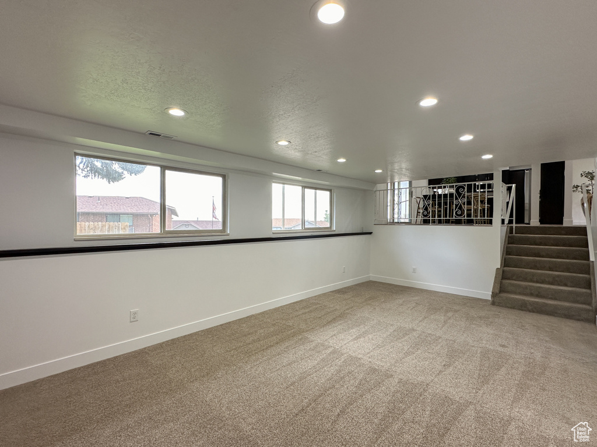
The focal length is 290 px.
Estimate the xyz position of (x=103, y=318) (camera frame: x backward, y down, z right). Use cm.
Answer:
(-286, 93, -191)

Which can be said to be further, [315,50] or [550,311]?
[550,311]

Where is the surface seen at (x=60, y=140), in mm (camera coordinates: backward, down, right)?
(-2672, -757, -2171)

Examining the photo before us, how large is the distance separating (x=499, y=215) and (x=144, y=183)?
549 cm

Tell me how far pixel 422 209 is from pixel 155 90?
241 inches

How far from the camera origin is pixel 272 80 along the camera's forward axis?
5.89 feet

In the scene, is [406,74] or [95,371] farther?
[95,371]

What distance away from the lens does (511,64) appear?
1.58m

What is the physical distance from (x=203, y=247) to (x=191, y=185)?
2.69 ft

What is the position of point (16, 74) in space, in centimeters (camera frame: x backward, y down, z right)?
(-172, -87, -165)

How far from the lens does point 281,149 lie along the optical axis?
354 centimetres

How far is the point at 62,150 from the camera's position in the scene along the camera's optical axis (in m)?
2.74

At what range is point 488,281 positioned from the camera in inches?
198

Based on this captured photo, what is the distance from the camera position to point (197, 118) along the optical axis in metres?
2.46

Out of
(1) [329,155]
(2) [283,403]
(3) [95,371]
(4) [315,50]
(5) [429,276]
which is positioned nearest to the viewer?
(4) [315,50]

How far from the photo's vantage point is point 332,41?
1.40 m

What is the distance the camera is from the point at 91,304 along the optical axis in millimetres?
2801

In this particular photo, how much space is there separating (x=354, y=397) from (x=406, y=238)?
439cm

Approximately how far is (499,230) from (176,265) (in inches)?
202

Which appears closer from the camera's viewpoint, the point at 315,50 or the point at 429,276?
the point at 315,50

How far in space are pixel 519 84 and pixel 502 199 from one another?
405cm

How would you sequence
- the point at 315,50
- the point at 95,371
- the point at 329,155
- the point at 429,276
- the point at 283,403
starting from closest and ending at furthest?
the point at 315,50
the point at 283,403
the point at 95,371
the point at 329,155
the point at 429,276

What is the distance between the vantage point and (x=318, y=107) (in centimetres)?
223
